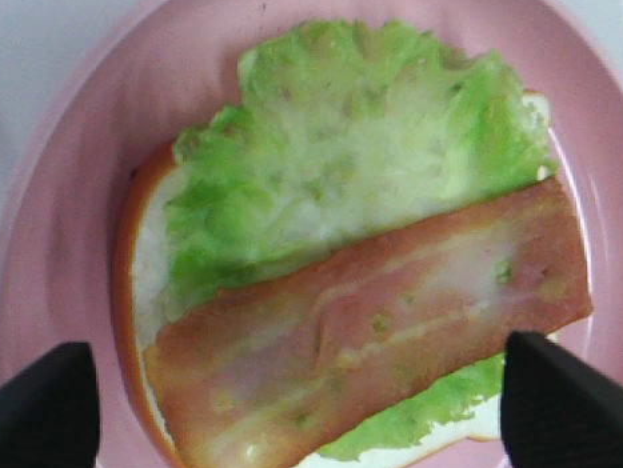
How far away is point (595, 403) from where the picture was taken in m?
0.093

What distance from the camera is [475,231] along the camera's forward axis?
18.2 centimetres

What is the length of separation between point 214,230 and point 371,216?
42mm

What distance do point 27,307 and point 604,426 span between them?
0.391 ft

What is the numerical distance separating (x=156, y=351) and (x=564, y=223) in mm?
121

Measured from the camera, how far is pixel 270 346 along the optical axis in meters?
0.157

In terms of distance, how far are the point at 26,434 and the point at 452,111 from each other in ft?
0.434

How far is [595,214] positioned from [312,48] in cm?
11.9

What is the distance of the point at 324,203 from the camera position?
0.166m

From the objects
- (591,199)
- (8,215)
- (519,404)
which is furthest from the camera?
(591,199)

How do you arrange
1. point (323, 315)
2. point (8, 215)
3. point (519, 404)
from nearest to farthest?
point (519, 404)
point (8, 215)
point (323, 315)

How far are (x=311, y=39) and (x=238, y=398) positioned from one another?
0.295 feet

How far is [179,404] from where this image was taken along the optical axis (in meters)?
0.152

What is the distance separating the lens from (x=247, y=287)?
0.511 ft

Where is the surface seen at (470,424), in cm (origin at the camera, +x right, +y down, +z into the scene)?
(4.7, 5.6, 19.8)

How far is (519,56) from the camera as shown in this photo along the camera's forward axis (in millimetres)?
200

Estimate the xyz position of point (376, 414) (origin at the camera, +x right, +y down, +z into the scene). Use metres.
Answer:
(0.017, 0.046, 0.170)

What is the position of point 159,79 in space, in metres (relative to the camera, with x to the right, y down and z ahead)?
(-0.038, -0.038, 0.161)

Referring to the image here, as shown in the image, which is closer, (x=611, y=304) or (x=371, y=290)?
(x=371, y=290)

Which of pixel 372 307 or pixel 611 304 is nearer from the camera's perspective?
pixel 372 307

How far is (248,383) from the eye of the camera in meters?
0.156

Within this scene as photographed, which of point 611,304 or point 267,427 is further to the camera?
point 611,304

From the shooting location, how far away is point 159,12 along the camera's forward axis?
0.144 meters
